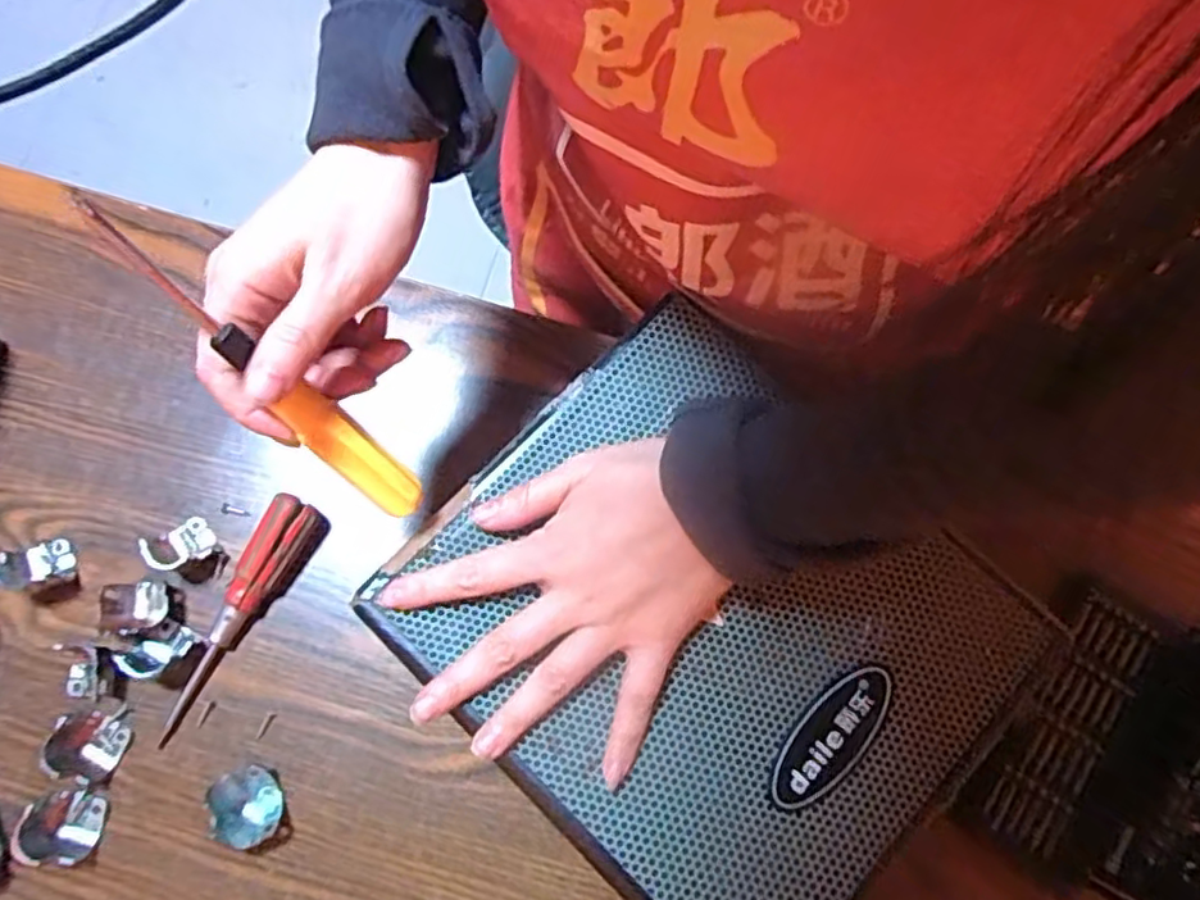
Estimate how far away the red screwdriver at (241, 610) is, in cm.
41.4
